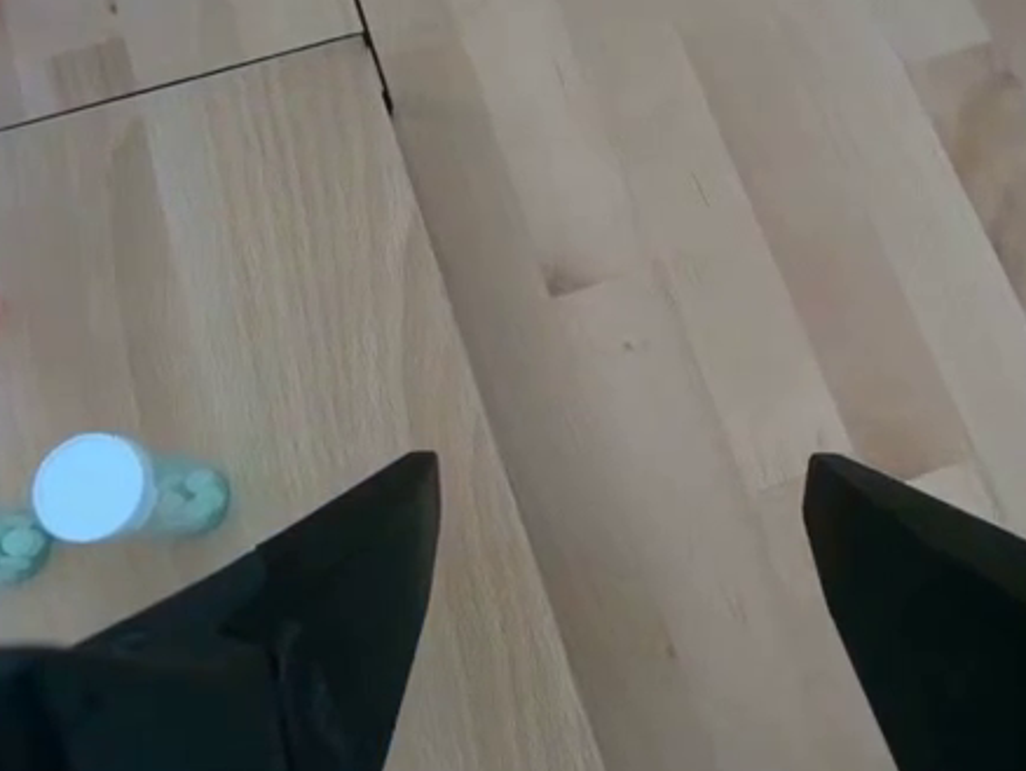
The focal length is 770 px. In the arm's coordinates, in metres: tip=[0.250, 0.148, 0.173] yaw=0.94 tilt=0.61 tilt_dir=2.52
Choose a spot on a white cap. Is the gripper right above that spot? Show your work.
White cap: at (92, 479)
Spot straight below the gripper: (601, 539)
Gap right in the image ≈ -0.126 m
Gap up in the image ≈ 0.010 m
Image right, in the arm's axes = (cos(yaw), sin(yaw)) = (cos(0.94), sin(0.94)) = (0.590, 0.808)
Image up, in the arm's axes = (-sin(yaw), cos(yaw)) = (-0.808, 0.590)
Move = gap right × image right + gap up × image up = -0.126 × (0.590, 0.808) + 0.010 × (-0.808, 0.590) = (-0.082, -0.096) m
New position = tip + move = (0.250, 0.148) + (-0.082, -0.096) = (0.168, 0.052) m
Distance to move = √((-0.082)² + (-0.096)²) = 0.126 m
Lined up (within 0.02 m)? 0.126 ≥ 0.02, so no
